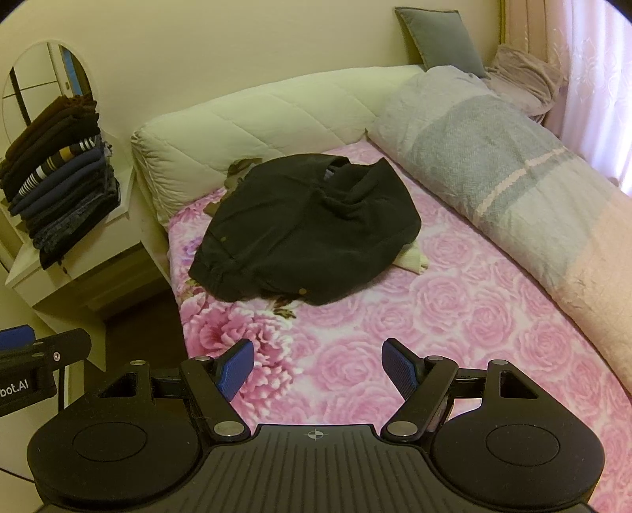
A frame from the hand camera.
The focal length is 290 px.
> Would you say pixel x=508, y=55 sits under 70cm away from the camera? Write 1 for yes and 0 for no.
0
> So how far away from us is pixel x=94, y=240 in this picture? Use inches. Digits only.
28.7
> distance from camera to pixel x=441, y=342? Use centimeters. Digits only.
51.0
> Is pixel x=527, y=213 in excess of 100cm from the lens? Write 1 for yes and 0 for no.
0
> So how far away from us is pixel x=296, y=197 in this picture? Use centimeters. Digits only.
65.2
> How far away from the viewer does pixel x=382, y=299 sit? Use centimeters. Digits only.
59.4
